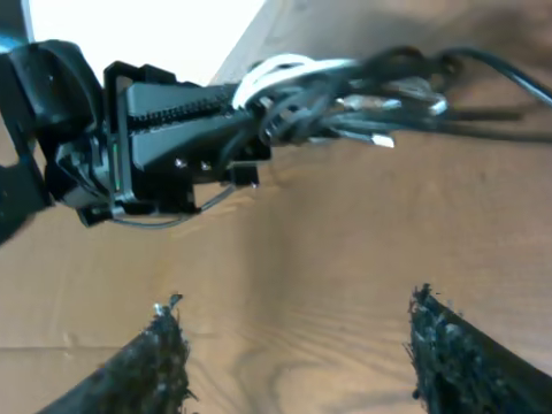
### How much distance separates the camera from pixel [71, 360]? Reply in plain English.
The scene depth at pixel [71, 360] is 79.6 cm.

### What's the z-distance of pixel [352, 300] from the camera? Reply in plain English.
Seen from the camera, pixel [352, 300] lies at a depth of 29.3 cm.

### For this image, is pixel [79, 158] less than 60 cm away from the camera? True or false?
true

